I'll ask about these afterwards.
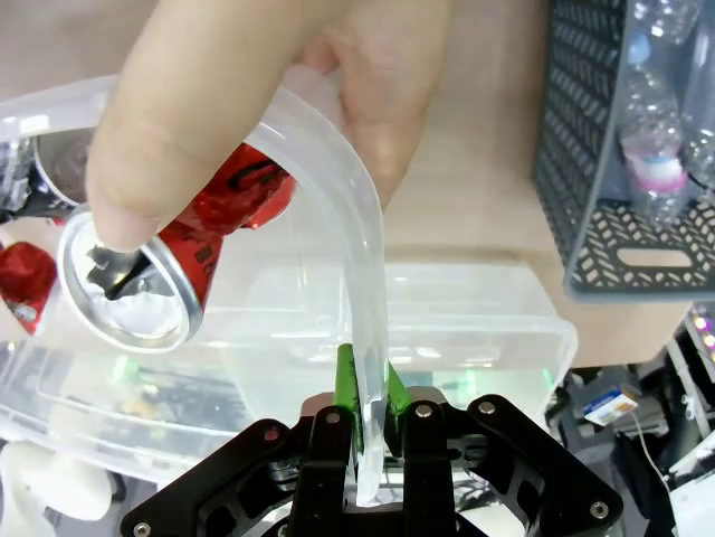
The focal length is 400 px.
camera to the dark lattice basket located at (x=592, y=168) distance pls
19.3 cm
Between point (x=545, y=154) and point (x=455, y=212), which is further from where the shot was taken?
point (x=455, y=212)
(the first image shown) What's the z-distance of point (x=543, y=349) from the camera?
34.1 cm
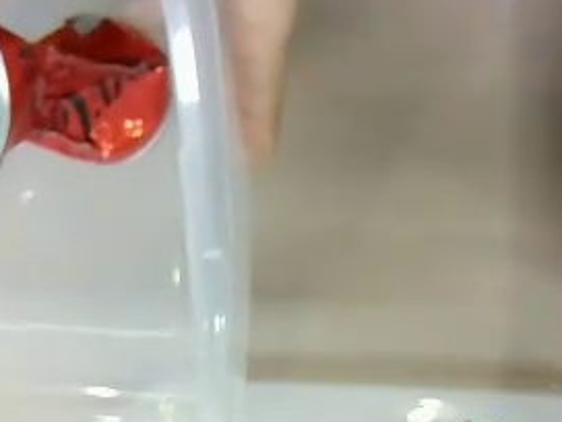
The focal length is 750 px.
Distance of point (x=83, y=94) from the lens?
21.7 cm
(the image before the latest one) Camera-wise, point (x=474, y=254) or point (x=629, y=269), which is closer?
point (x=629, y=269)
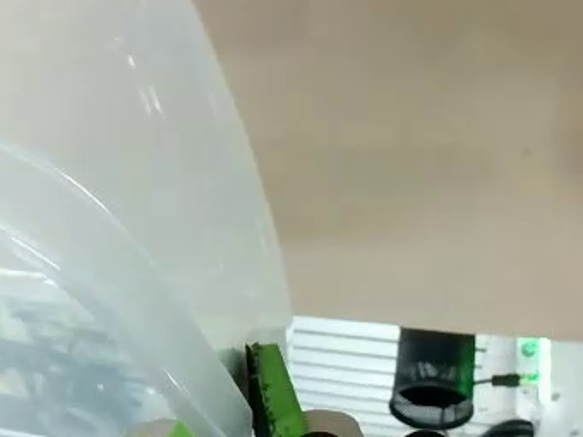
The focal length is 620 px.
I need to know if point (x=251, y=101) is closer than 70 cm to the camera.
yes
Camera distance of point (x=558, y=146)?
29.2 cm
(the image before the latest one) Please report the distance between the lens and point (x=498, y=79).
37.8 cm
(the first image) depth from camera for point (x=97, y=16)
23.2 cm
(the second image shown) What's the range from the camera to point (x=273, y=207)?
41.9 cm
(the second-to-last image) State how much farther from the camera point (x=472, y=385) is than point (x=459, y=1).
5.8 cm
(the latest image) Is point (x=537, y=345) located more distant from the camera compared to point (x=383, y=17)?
yes
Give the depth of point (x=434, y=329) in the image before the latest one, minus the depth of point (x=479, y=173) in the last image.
10.8 cm
